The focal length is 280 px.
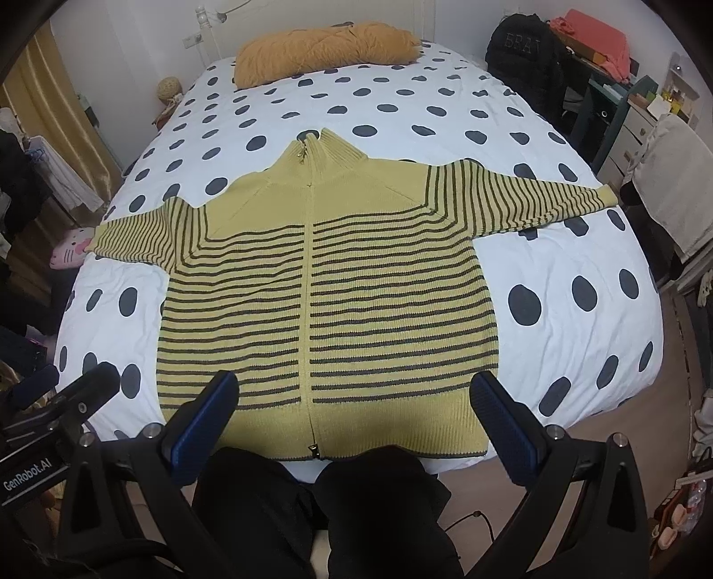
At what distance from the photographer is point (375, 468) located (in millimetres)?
291

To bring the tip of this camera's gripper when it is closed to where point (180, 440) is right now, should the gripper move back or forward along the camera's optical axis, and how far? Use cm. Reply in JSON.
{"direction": "back", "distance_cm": 6.5}

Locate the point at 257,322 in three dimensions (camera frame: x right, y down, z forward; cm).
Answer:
(-14.1, 4.0, 37.6)

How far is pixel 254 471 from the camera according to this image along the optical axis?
0.29m

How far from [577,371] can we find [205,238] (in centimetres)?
68.9

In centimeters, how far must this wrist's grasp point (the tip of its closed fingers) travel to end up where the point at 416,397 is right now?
22.5

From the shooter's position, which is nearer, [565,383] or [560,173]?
[565,383]

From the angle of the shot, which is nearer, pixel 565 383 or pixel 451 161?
pixel 565 383

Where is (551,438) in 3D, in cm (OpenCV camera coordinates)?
(6.2, 4.6, 6.1)

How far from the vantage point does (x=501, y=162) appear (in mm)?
500

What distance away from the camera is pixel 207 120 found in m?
0.77

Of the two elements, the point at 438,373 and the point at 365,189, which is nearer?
the point at 438,373

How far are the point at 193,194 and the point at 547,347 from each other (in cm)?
76.9

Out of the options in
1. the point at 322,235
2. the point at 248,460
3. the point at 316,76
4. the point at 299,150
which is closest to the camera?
the point at 248,460

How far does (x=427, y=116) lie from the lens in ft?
2.01

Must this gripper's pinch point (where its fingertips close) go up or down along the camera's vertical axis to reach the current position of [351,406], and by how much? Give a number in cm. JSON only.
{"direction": "down", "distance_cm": 10.4}

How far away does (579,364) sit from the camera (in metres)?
0.31

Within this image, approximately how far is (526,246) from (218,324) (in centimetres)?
51.6

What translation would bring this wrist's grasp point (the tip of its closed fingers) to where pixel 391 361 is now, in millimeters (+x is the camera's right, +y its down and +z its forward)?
(44, 49, 208)

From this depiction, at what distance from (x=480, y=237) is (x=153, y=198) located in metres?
0.79

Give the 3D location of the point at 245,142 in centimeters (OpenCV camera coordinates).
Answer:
(-30.1, -41.6, 62.4)

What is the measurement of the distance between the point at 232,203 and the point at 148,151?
27.33 inches

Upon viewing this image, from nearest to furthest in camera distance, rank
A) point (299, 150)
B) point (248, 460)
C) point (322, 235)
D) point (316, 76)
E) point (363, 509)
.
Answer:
point (363, 509) → point (248, 460) → point (322, 235) → point (299, 150) → point (316, 76)

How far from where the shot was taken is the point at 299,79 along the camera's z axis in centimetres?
84.4

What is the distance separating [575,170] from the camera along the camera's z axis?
0.47 meters

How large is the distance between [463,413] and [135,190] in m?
0.99

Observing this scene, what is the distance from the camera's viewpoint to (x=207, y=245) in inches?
17.78
